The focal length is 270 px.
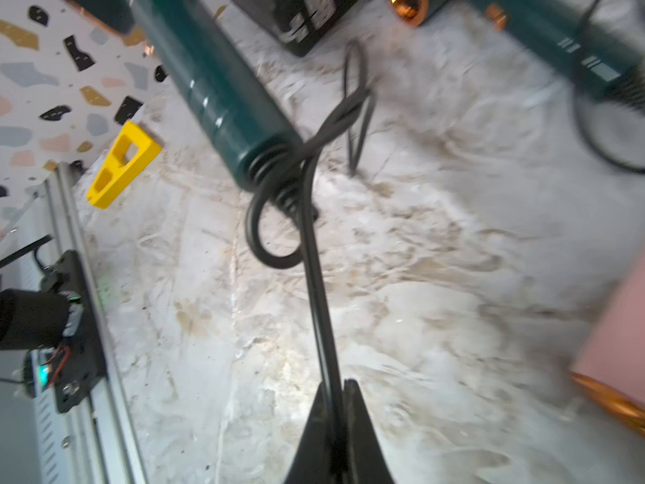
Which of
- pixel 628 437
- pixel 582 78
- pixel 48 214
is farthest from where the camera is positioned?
pixel 48 214

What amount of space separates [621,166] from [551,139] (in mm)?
45

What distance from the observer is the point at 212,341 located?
275mm

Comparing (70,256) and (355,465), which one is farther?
(70,256)

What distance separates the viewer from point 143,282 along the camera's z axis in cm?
34.2

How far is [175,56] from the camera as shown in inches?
3.95

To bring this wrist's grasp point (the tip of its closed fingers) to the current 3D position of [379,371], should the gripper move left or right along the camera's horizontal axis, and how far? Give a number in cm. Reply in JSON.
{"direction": "right", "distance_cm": 3.7}

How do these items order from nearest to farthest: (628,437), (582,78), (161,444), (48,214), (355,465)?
(355,465) → (628,437) → (582,78) → (161,444) → (48,214)

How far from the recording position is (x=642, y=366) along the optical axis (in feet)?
0.347

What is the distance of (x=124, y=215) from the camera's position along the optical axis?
0.396 meters

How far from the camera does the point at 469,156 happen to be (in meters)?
0.218

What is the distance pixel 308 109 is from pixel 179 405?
0.313m

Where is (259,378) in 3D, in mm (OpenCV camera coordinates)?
(-54, 111, 242)

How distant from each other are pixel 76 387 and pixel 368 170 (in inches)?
15.31

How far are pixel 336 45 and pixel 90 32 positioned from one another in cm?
41.1

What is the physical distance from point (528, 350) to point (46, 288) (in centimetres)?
56.5

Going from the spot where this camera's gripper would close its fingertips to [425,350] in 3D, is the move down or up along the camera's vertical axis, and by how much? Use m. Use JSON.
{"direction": "down", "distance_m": 0.023}

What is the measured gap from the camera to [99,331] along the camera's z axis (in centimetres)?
35.0

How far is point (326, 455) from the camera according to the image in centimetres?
6.4

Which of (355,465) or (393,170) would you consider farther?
(393,170)

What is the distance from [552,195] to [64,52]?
669 mm

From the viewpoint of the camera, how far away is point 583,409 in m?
0.150

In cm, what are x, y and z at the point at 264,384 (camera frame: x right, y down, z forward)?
(-4.9, 11.4, 23.9)

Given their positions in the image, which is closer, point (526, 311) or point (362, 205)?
point (526, 311)

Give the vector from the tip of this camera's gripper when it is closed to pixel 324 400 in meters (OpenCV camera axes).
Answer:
(-0.006, -0.007, -0.015)

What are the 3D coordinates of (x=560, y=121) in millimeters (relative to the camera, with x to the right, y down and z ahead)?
(183, -86, 196)

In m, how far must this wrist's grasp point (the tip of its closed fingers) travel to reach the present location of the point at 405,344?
0.121
